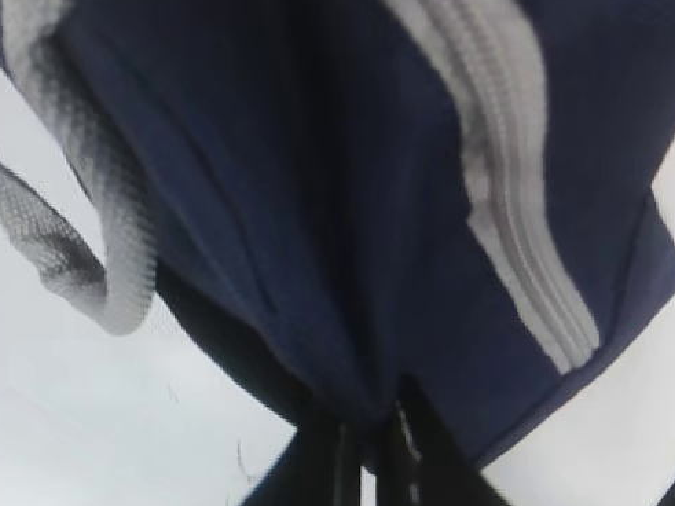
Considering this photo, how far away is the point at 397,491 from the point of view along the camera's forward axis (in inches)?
3.32

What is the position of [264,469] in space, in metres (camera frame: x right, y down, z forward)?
(-0.035, 0.103, 0.325)

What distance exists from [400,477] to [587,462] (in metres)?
0.25

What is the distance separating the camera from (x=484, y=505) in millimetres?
77

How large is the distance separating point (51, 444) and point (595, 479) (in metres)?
0.26

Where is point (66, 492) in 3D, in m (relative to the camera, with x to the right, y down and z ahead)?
(-0.135, 0.119, 0.345)

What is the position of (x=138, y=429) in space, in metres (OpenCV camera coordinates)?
(-0.098, 0.087, 0.340)

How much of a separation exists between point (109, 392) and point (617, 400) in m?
0.24

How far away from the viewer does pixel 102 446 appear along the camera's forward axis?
343 millimetres

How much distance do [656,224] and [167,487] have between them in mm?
259

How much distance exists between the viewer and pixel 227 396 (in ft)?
1.09

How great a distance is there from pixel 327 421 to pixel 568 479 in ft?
0.79

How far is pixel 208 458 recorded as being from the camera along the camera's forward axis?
332 mm

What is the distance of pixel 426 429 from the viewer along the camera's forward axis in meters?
0.10

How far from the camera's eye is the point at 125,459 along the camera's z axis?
1.116 ft

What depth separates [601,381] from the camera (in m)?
0.30

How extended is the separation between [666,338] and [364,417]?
0.24 meters

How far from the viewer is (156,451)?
33.7 cm
